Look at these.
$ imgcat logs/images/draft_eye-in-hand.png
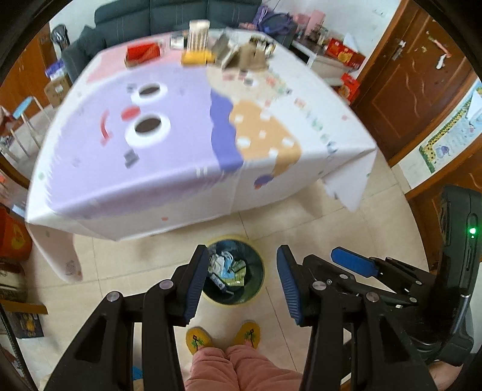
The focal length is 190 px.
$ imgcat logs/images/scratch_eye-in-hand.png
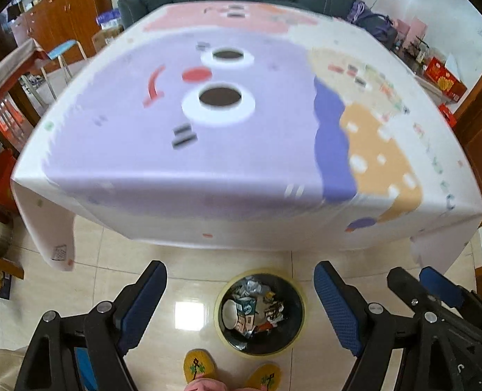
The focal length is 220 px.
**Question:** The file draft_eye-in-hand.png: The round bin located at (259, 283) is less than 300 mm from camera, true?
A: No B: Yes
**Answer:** A: No

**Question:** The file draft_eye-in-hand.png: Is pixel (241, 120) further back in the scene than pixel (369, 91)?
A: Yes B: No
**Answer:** B: No

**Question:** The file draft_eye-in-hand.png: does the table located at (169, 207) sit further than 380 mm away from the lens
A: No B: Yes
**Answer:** A: No

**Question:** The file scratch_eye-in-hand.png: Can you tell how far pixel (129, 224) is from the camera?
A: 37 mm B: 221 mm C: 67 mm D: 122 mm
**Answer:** B: 221 mm

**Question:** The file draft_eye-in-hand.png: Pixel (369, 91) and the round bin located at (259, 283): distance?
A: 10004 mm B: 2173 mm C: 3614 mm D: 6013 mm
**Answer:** B: 2173 mm

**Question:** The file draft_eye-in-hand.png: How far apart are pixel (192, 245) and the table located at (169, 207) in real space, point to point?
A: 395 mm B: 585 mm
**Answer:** B: 585 mm

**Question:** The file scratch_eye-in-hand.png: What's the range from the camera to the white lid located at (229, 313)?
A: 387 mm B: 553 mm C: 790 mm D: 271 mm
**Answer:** B: 553 mm

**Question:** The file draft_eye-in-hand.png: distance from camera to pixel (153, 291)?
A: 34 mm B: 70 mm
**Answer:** B: 70 mm

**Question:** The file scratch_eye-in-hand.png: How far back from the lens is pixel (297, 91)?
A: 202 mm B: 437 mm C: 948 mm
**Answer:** A: 202 mm

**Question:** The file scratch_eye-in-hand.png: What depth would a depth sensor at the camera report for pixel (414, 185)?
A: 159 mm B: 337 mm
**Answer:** A: 159 mm

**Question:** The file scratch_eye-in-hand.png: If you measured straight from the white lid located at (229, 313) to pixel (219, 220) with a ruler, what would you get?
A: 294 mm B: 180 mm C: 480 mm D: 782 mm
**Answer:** C: 480 mm

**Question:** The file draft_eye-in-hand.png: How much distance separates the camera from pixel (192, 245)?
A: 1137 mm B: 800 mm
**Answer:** B: 800 mm

